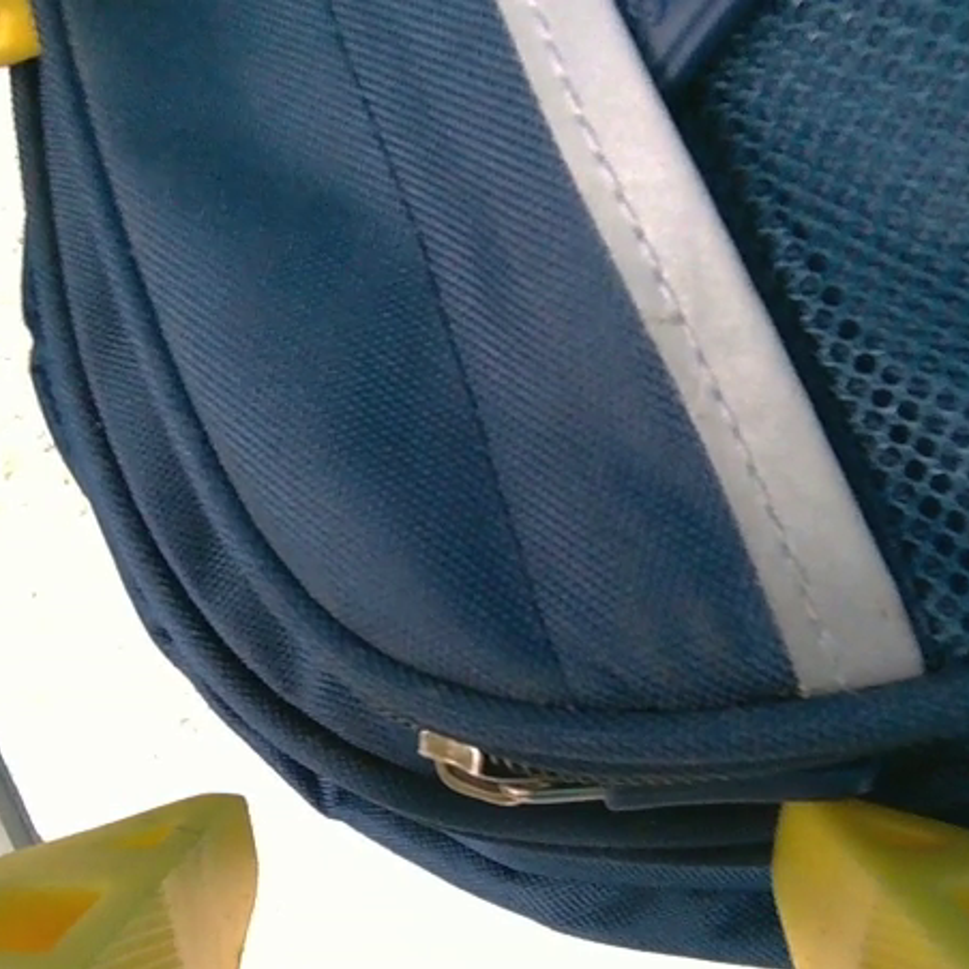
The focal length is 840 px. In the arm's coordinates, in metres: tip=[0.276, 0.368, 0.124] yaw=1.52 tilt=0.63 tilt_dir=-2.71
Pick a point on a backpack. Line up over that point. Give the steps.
Backpack: at (620, 427)
Spot straight below the gripper: (540, 813)
Offset right in the picture ≈ 0.016 m
Offset up in the picture ≈ 0.042 m
Picture right, in the arm's axes = (cos(yaw), sin(yaw)) = (cos(1.52), sin(1.52)) = (0.051, 0.999)
Picture up, in the arm's axes = (-sin(yaw), cos(yaw)) = (-0.999, 0.051)
Move = offset right · picture right + offset up · picture up = 0.016 · (0.051, 0.999) + 0.042 · (-0.999, 0.051) = (-0.041, 0.018) m
Target = tip + move = (0.276, 0.368) + (-0.041, 0.018) = (0.235, 0.386) m
Length of the move = √((-0.041)² + 0.018²) = 0.045 m
Lined up before moving (within 0.02 m)? 0.045 ≥ 0.02, so no
